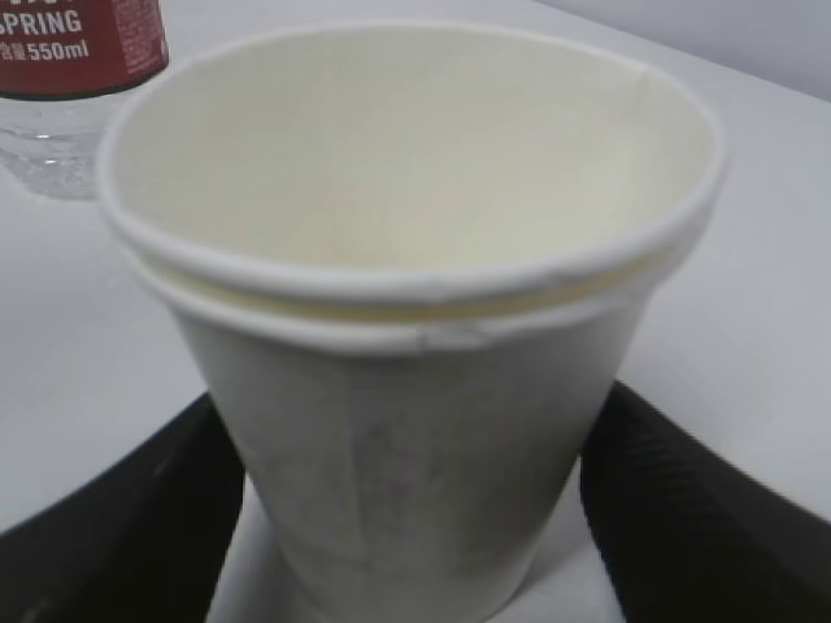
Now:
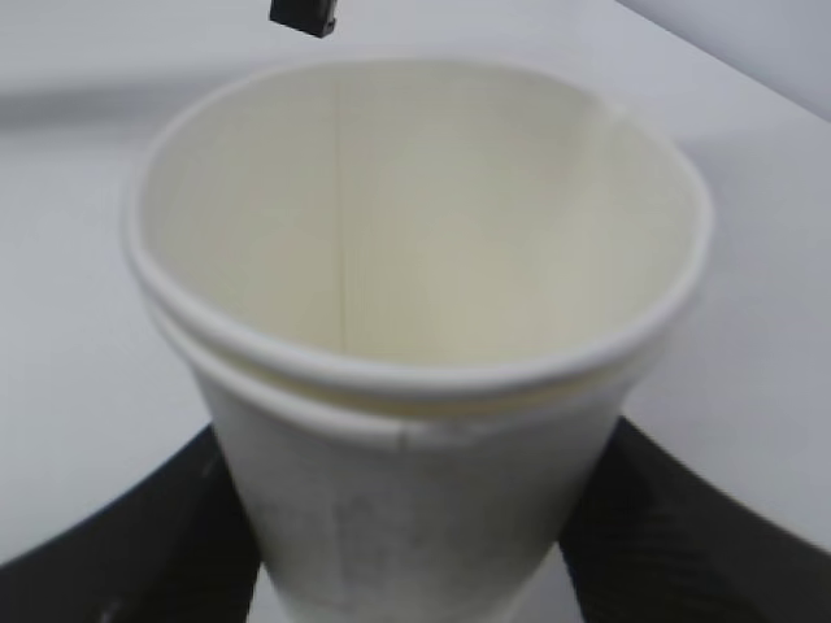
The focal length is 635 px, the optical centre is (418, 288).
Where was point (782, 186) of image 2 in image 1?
[436, 22]
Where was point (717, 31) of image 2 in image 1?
out of view
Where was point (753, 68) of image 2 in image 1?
out of view
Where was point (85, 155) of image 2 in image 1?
out of view
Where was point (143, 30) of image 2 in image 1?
out of view
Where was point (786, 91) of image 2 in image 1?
out of view
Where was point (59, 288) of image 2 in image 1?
out of view
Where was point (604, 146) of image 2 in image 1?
out of view
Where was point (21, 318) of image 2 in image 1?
out of view
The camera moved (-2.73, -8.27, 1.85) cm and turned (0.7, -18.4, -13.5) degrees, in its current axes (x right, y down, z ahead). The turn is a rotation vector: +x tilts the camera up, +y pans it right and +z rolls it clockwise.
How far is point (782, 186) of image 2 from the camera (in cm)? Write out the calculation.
Match in image 1: (436, 22)
Lens distortion: small
Corrected for the turn = (436, 22) rotated by (-0.7, 18.4, 13.5) degrees = (715, 48)
Disparity in y = 48 - 186 = -138 px
Pixels from centre = 48 - 288 = -240 px
Depth = (focal length * move down - pixels from centre * move ahead) / disparity = (635 * (-8.27) - (-240) * 1.85) / (-138) = (-5251.45 - (-444)) / (-138) = -4807.45 / (-138) = 34.8 cm
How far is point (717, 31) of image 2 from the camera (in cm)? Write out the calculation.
Match in image 1: out of view, so can't triangulate
Estimated depth ~ 49.5 cm
